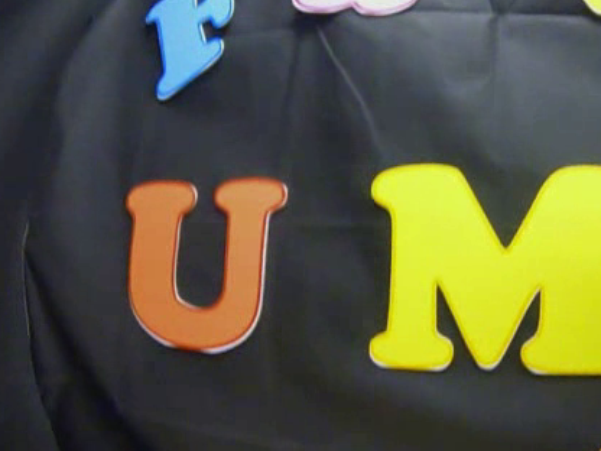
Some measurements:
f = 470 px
estimated 3D distance, point (491, 178) to point (142, 427) (inches) = 29.6
point (567, 109) depth value (inches) = 21.3
spatial distance point (567, 109) to point (179, 304) (inches) = 26.6
point (179, 304) depth from viewpoint (inches) = 29.2
point (510, 120) depth from viewpoint (inches) = 22.4
point (372, 143) depth value (inches) = 25.4
